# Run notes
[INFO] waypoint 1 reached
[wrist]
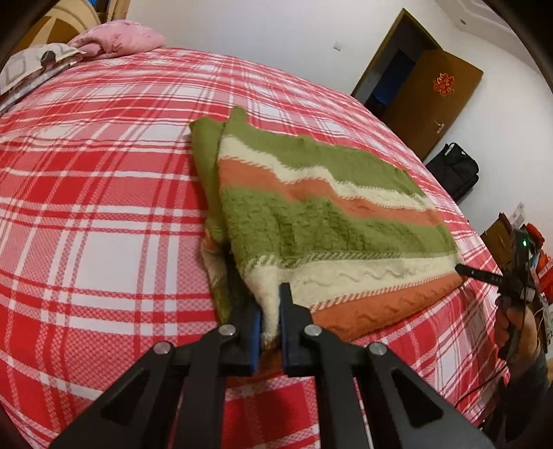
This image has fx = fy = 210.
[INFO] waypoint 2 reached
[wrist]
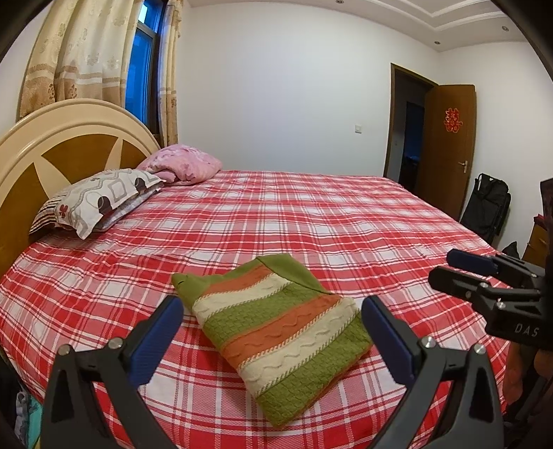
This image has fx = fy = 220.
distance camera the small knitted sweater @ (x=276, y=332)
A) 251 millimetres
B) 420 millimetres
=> A) 251 millimetres
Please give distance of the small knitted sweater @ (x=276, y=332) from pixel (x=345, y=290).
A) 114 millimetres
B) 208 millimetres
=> B) 208 millimetres
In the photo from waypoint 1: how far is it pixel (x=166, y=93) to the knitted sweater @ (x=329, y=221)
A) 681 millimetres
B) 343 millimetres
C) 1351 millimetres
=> B) 343 millimetres
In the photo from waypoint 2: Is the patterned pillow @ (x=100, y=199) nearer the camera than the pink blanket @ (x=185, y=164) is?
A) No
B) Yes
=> B) Yes
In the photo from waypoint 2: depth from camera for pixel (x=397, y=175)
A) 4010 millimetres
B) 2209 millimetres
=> A) 4010 millimetres
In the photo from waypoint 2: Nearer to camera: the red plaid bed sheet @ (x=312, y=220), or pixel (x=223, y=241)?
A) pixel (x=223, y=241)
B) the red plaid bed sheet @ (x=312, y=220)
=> A) pixel (x=223, y=241)
